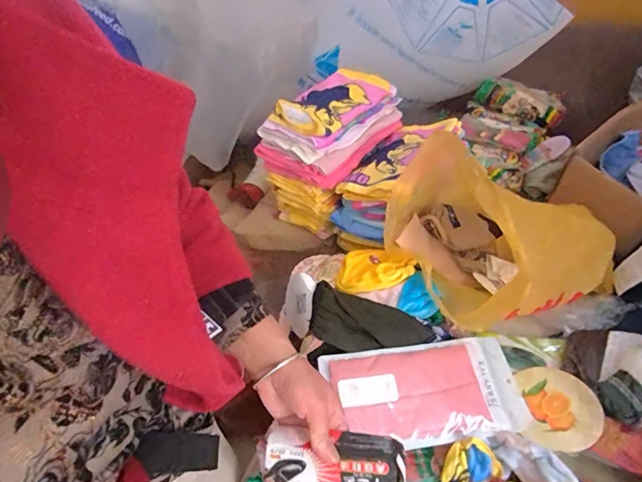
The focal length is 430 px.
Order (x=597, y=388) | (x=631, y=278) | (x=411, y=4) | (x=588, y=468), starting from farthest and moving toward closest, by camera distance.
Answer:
(x=411, y=4) → (x=631, y=278) → (x=597, y=388) → (x=588, y=468)

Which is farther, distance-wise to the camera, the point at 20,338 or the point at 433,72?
the point at 433,72

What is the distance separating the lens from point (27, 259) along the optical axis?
0.680ft

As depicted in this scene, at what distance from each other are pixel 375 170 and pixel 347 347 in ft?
1.284

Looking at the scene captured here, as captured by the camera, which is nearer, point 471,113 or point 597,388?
point 597,388

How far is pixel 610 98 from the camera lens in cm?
117.7

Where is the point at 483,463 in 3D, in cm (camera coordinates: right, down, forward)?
(22.8, 31.1, 60.2)

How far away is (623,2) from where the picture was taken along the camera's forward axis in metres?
1.170

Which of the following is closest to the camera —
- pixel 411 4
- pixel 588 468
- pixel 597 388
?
pixel 588 468

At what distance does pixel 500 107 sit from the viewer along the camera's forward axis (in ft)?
3.850

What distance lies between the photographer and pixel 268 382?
16.97 inches

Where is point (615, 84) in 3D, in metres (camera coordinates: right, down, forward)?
(0.789, -0.419, 1.153)

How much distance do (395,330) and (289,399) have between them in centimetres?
33.2

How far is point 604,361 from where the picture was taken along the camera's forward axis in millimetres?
708

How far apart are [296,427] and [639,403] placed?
54.8 centimetres

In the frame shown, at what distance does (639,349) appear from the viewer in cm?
68.8

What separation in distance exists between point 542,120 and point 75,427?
1.208m

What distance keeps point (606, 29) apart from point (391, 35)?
0.578 meters

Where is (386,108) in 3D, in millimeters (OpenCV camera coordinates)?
(151, -306, 992)

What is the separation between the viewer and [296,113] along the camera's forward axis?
89.1cm

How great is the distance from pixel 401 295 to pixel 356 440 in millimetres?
340

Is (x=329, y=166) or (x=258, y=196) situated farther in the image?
(x=258, y=196)

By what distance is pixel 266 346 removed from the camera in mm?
433
